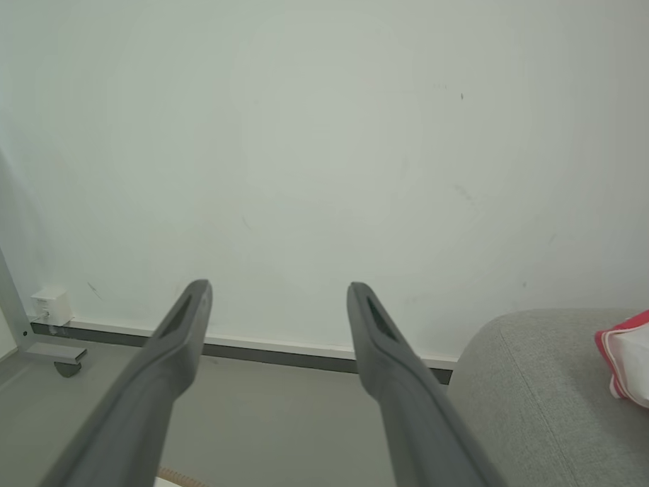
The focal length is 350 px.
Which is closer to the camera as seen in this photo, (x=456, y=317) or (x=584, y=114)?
(x=584, y=114)

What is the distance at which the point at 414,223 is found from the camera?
68.4 cm

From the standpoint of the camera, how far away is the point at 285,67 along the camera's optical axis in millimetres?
625

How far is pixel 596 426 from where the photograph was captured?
0.288 m

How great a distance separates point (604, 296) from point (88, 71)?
3.580 feet

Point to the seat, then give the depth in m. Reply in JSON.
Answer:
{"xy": [540, 397], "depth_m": 0.336}

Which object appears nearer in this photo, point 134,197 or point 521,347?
point 521,347

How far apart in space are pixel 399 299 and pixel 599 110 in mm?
446

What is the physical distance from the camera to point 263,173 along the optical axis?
695mm

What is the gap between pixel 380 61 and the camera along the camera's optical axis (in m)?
0.601

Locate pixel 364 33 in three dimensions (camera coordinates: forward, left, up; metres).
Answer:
(0.591, -0.062, 0.338)

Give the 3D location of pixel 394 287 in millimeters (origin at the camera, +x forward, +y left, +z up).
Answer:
(737, -143, -93)

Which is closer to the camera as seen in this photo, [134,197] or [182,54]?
[182,54]

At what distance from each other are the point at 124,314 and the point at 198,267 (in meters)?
0.299

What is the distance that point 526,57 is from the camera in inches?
22.45

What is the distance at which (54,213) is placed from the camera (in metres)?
0.806

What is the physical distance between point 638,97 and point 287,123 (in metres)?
0.546

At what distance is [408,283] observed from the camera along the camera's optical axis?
2.391ft
